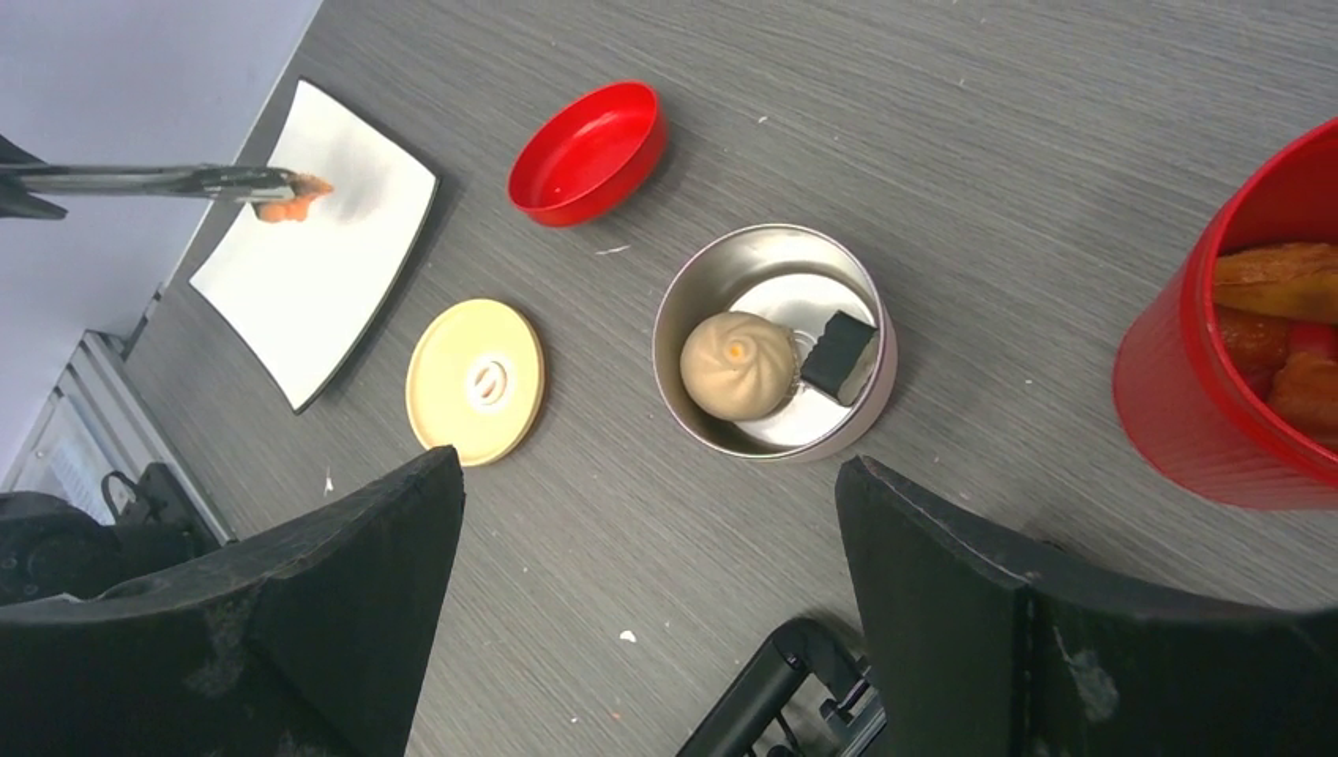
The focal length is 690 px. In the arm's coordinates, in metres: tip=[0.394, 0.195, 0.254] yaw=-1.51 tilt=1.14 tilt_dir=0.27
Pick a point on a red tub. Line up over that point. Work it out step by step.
Red tub: pixel (1206, 432)
Spot straight below the gripper: (836, 512)
Offset right in the picture ≈ 0.137 m
Offset up in the picture ≈ 0.018 m
Picture right, in the arm's axes = (cos(yaw), sin(yaw)) = (cos(-1.51), sin(-1.51)) = (0.061, -0.998)
Picture up, in the arm's axes = (-sin(yaw), cos(yaw)) = (0.998, 0.061)
Move = offset right × picture right + offset up × picture up = 0.137 × (0.061, -0.998) + 0.018 × (0.998, 0.061) = (0.026, -0.136) m
New position = tip + move = (0.394, 0.195) + (0.026, -0.136) = (0.420, 0.059) m
Length of the move = √(0.026² + (-0.136)²) = 0.138 m
Lined up before moving (within 0.02 m)? 0.138 ≥ 0.02, so no
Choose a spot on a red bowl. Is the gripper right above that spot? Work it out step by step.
Red bowl: pixel (587, 158)
Spot straight below the gripper: (836, 512)
Offset right in the picture ≈ -0.149 m
Offset up in the picture ≈ 0.236 m
Picture right, in the arm's axes = (cos(yaw), sin(yaw)) = (cos(-1.51), sin(-1.51)) = (0.061, -0.998)
Picture up, in the arm's axes = (-sin(yaw), cos(yaw)) = (0.998, 0.061)
Move = offset right × picture right + offset up × picture up = -0.149 × (0.061, -0.998) + 0.236 × (0.998, 0.061) = (0.226, 0.163) m
New position = tip + move = (0.394, 0.195) + (0.226, 0.163) = (0.620, 0.358) m
Length of the move = √(0.226² + 0.163²) = 0.279 m
Lined up (within 0.02 m)? 0.279 ≥ 0.02, so no
